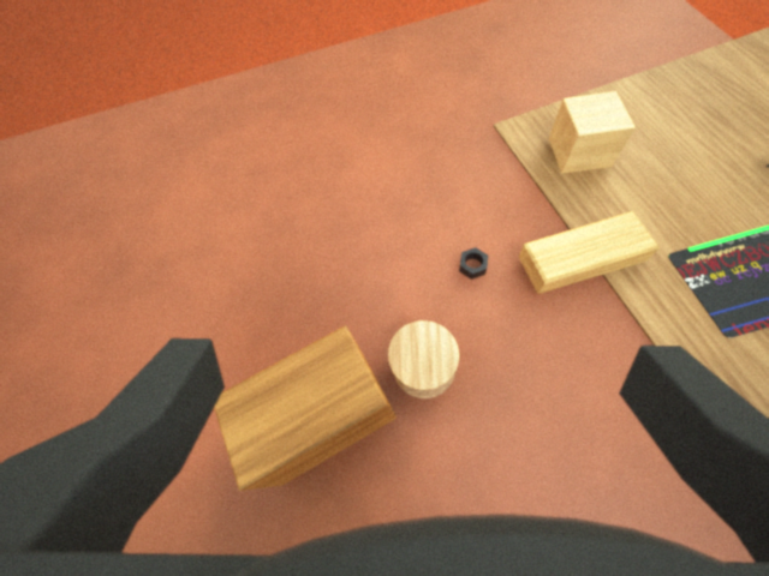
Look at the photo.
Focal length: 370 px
Q1. Need the left-right offset of the cube seen at (590, 132) wrt the fingertips. In m, please.
A1. 0.112 m right

Q2. Estimate the camera's range to the block seen at (586, 252). In m, please.
A2. 0.205 m

Q3. How far does the TCP still need to travel forward to reach the level of the nut in m?
A3. 0.139 m

Q4. Pick whichever of point (191, 171) and the block seen at (300, 412) is closer to the fingertips.
A4. the block seen at (300, 412)

Q5. whats the distance gripper tips -> the cylinder
In m, please.
A5. 0.094 m

Q6. Tell me how far into the scene point (495, 90) sits, measured from the camera. In m, please.
A6. 0.296 m

